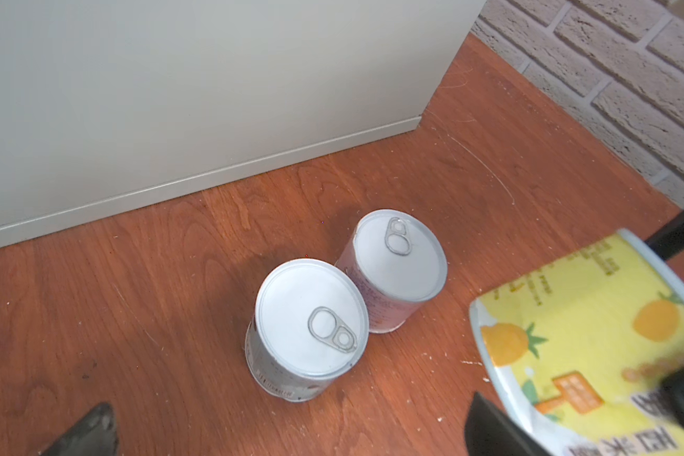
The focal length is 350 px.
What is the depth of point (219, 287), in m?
0.291
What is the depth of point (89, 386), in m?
0.236
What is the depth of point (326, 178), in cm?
38.3
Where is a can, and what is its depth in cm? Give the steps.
Position in the image: (307, 336)
Opposite edges: (254, 316), (364, 347)
Size in the image = √((364 - 254)² + (347 - 316)²) = 114 px
Real size ≈ 7.2 cm
Distance from the camera = focal length × real size / size in the image = 350 × 7.2 / 114 = 22.1 cm
